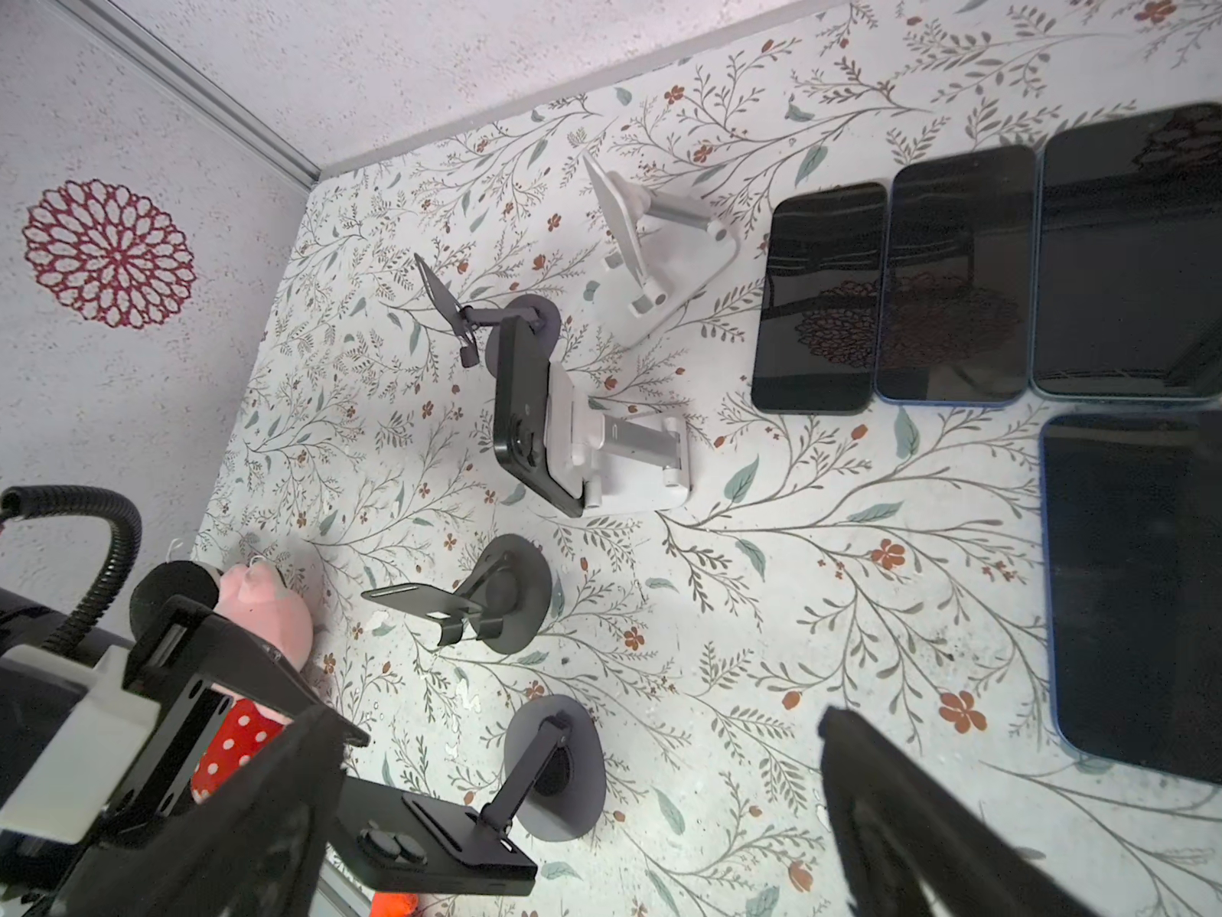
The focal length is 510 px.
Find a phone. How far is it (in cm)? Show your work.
Position in the image: (1135, 243)
Opposite edges: (1133, 117), (1133, 398)
Size in pixels = 398 - 117 = 281 px
Actual size ≈ 14.5 cm
Depth = focal length × actual size / size in pixels = 510 × 14.5 / 281 = 26.3 cm
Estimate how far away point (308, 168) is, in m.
0.825
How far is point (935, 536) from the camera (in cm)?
27.7
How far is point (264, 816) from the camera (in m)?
0.074
